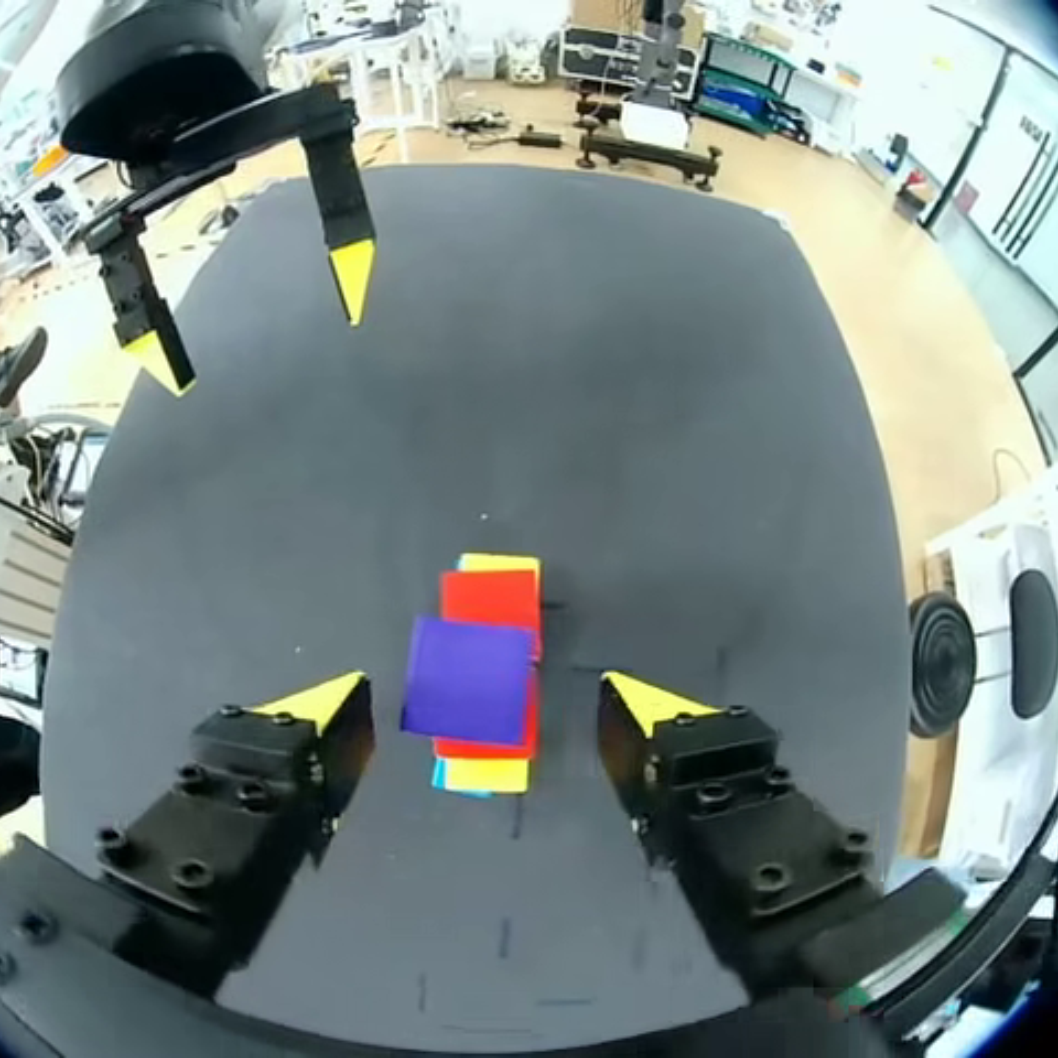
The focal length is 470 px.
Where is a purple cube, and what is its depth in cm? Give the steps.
Location: (466, 693)
Endpoints: (409, 674), (525, 688)
Size in pixels = √((525 - 409)² + (688 - 674)²) = 117 px
Actual size ≈ 3.0 cm
Depth = focal length × actual size / size in pixels = 470 × 3.0 / 117 = 12.1 cm
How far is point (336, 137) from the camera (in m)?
0.138
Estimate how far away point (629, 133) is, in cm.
162.1
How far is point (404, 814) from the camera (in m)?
0.216
